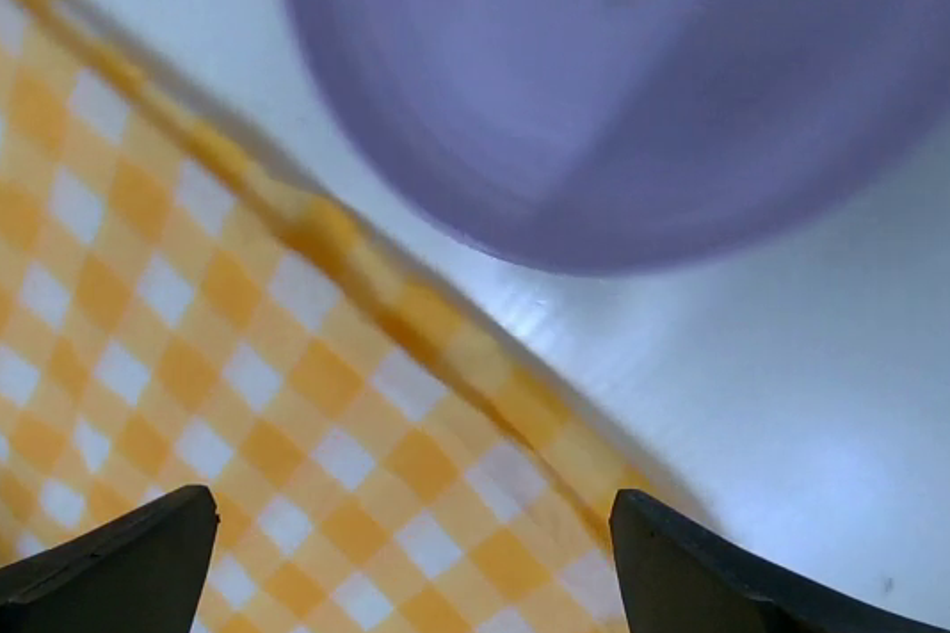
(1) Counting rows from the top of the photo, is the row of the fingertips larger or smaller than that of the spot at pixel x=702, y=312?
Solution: Larger
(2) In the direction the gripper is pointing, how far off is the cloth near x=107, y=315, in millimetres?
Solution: Around 152 millimetres
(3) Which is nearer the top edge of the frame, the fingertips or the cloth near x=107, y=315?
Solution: The cloth near x=107, y=315
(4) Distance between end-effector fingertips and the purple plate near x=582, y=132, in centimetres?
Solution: Around 13.5 centimetres
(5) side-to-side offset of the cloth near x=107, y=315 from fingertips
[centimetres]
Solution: Left by 14.3 centimetres
